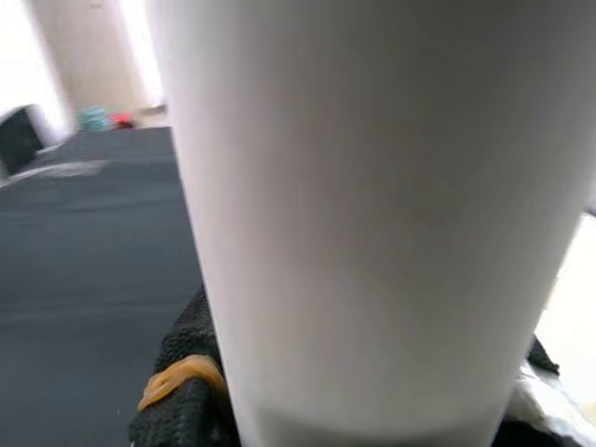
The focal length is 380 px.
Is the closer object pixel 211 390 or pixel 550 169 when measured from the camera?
pixel 550 169

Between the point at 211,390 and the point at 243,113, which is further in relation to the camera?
the point at 211,390

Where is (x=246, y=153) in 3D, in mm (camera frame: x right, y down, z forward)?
(-6, -8, 44)

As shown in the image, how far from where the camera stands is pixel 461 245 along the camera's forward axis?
0.045m

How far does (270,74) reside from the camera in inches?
1.54

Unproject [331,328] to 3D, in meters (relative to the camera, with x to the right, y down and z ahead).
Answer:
(0.004, 0.015, 0.052)

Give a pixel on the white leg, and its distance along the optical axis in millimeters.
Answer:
(372,205), 43 millimeters

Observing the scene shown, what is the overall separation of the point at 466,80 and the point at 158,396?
6.2 cm

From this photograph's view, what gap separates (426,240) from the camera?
45 millimetres

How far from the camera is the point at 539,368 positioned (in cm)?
6.5

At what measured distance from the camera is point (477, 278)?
0.157 feet

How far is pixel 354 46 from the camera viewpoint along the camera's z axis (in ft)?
0.119

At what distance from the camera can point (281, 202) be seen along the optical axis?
45 mm

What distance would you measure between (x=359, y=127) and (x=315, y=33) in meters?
0.010

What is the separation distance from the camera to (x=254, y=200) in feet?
0.153

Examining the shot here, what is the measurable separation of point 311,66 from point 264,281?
0.028 metres

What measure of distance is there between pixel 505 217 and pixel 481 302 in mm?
13
